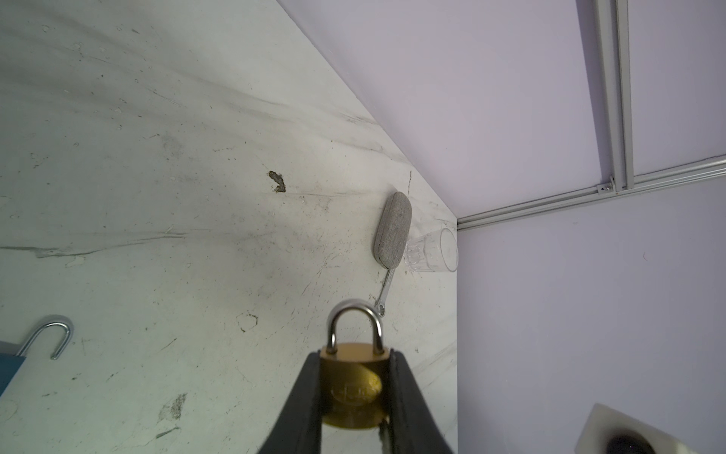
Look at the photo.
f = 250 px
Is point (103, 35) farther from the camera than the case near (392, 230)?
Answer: No
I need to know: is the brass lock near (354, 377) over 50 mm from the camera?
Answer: Yes
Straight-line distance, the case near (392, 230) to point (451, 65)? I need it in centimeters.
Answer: Approx. 30.4 cm
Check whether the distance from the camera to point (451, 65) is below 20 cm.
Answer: No
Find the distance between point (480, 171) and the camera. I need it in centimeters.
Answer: Approx. 66.7 cm
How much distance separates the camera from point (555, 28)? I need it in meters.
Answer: Approx. 0.401 m
